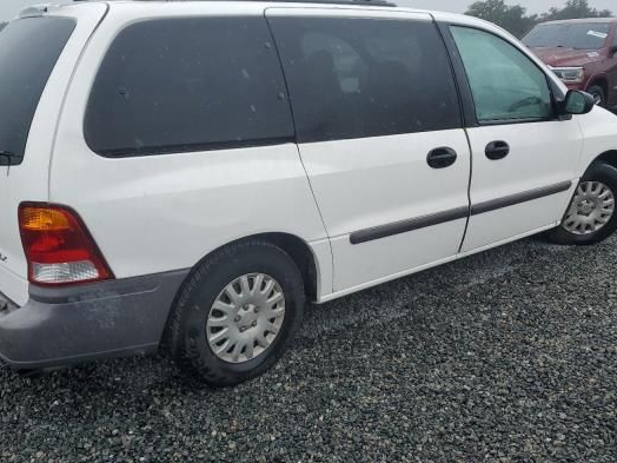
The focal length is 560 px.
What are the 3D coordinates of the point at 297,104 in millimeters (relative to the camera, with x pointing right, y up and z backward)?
(-51, 573, -2536)

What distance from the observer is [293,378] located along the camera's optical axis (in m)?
2.72

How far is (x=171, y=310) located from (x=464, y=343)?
1594 mm

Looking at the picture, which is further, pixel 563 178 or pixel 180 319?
pixel 563 178

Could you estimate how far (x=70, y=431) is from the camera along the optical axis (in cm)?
230

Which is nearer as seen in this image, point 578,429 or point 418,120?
point 578,429

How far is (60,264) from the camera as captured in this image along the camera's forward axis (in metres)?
2.03

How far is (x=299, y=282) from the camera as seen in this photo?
2706mm

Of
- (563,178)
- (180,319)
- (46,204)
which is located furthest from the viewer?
(563,178)

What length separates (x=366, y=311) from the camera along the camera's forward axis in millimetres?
3368

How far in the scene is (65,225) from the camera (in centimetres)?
198

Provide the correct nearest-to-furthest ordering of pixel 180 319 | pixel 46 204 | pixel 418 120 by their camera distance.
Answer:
pixel 46 204 < pixel 180 319 < pixel 418 120

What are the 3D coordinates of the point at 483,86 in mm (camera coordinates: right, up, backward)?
(1012, 840, -3307)

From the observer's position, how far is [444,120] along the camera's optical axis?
3085 mm

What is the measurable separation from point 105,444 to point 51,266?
0.77 m

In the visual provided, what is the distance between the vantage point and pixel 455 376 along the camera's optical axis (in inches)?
109

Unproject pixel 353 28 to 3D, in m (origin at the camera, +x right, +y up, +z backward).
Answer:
(0.23, 1.01, -2.82)

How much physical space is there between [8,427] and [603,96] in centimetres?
935

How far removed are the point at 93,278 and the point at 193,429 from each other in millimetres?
778

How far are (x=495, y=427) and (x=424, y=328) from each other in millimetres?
835

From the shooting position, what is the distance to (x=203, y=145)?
2.26 m

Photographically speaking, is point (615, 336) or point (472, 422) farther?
point (615, 336)

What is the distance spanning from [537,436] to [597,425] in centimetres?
29
